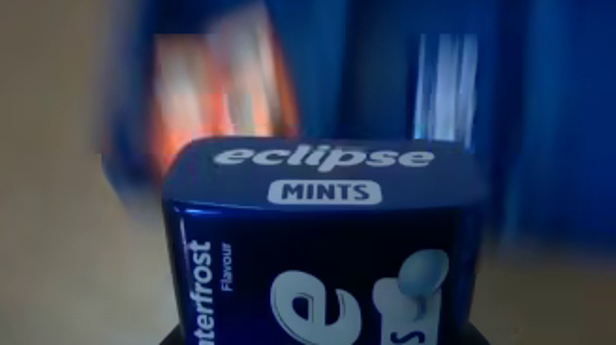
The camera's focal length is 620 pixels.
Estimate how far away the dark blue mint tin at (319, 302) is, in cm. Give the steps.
Real size ≈ 3.2 cm
Edges: (179, 301), (468, 304)
Size in pixels = sqrt((468 - 179)^2 + (304 - 301)^2) = 289 px
Depth = focal length * real size / size in pixels = 620 * 3.2 / 289 = 6.9 cm
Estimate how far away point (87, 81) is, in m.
0.389
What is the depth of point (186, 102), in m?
0.337
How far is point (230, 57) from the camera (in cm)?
35.9
